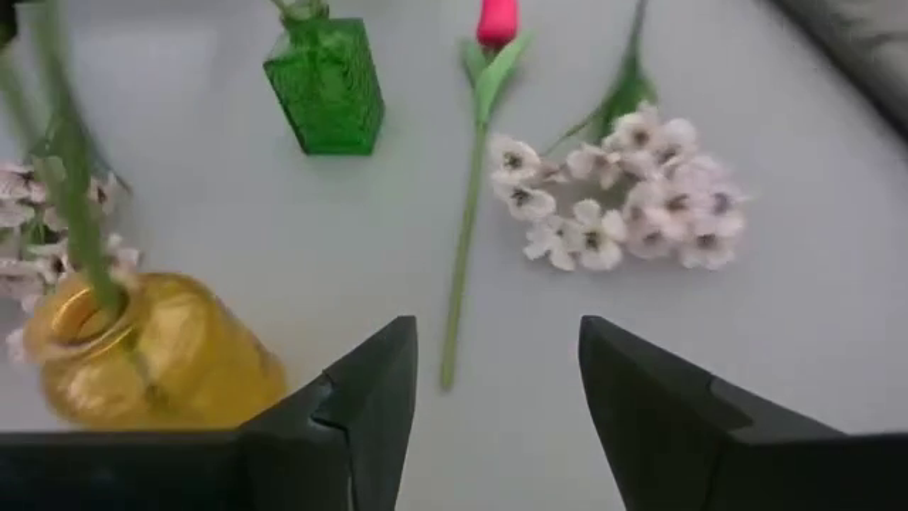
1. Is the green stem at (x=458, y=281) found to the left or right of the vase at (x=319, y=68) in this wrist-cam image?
Right
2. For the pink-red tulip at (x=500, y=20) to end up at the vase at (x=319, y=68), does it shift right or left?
Left
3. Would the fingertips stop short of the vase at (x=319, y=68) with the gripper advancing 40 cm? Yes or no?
No
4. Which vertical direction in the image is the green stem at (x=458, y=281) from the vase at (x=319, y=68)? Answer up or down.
Down
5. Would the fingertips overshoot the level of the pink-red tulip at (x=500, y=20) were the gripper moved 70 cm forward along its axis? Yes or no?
Yes
